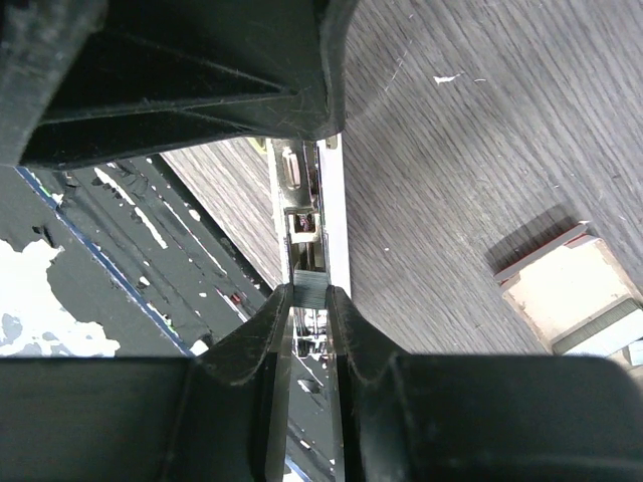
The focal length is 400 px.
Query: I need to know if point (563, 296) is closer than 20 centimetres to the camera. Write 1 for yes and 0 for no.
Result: 1
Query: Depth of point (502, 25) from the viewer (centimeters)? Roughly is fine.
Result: 14 centimetres
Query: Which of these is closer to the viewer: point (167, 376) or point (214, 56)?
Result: Point (167, 376)
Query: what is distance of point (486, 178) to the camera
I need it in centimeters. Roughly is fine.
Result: 16 centimetres
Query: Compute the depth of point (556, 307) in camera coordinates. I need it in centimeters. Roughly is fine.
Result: 17 centimetres
